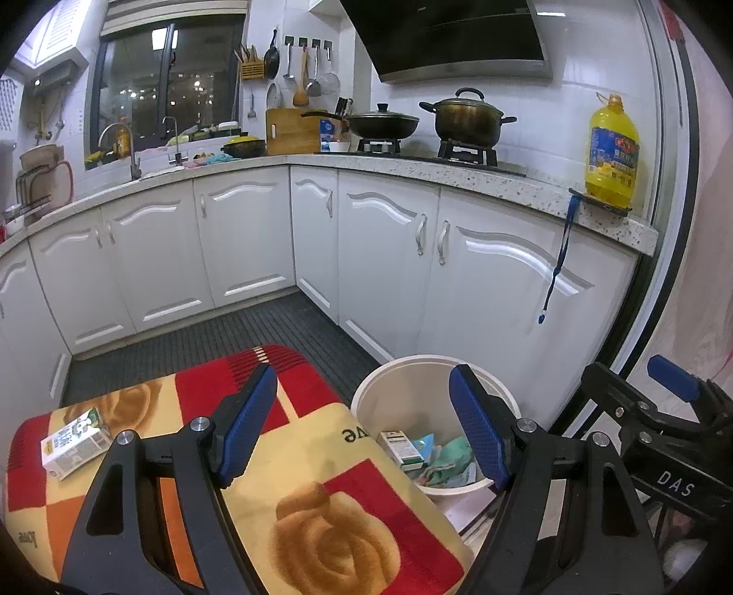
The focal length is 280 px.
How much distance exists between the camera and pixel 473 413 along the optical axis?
92 mm

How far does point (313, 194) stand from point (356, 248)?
349 millimetres

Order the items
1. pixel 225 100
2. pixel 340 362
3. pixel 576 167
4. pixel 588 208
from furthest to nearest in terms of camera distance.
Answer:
pixel 225 100 > pixel 340 362 > pixel 576 167 > pixel 588 208

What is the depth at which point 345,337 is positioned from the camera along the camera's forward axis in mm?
1223

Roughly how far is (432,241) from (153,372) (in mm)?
1209

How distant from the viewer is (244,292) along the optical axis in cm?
137.2

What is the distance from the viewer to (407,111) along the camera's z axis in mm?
1224

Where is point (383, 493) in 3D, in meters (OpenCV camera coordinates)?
(0.019, 0.182, 0.218)

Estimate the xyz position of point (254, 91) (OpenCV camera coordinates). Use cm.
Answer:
(-68.6, -131.2, 132.8)

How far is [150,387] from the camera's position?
298 mm

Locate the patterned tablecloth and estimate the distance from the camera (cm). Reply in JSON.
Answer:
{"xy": [330, 539], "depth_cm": 17.5}

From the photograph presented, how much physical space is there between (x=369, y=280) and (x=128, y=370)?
114.7 centimetres

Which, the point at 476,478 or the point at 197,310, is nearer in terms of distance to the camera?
the point at 476,478

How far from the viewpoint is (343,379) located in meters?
1.019

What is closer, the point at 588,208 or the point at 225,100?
the point at 588,208

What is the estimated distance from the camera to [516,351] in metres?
0.536

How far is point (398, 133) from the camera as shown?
103.7cm

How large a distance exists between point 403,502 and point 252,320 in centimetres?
127.0
